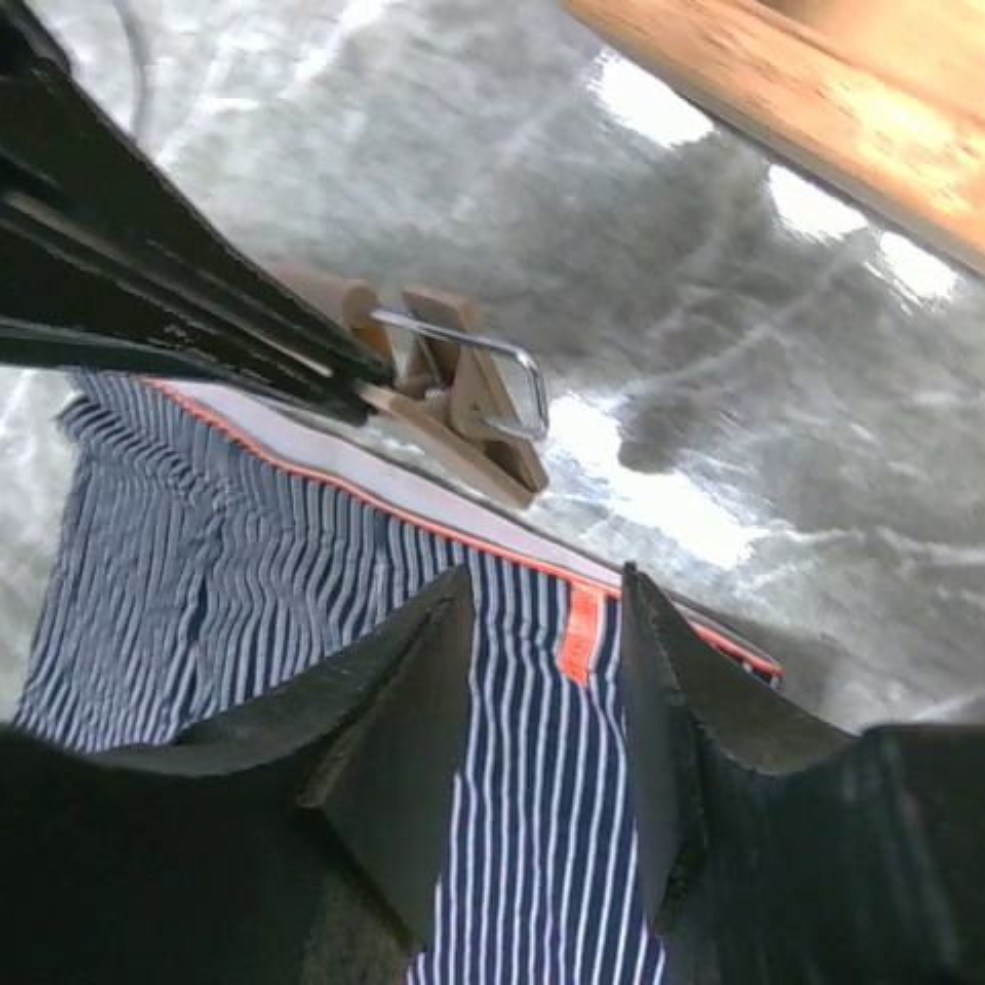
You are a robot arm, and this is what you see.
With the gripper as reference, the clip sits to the left.
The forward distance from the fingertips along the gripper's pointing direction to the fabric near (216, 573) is 3.7 inches.
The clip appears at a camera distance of 6.4 inches.
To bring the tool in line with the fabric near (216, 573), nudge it left.
